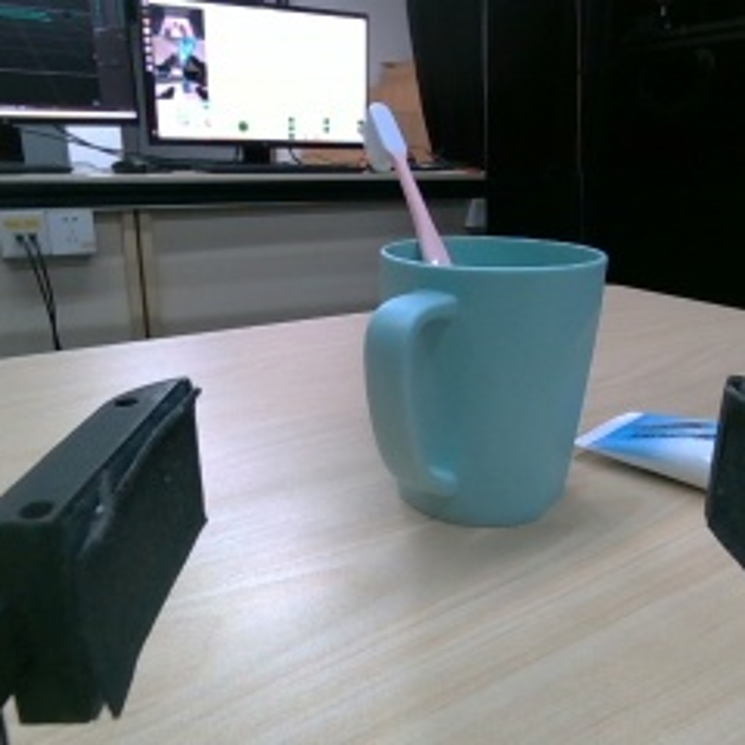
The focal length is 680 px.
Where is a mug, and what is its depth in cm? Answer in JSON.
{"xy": [492, 374], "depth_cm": 23.2}
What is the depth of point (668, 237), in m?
1.481
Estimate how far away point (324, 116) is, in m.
1.805
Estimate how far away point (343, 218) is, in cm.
167.5
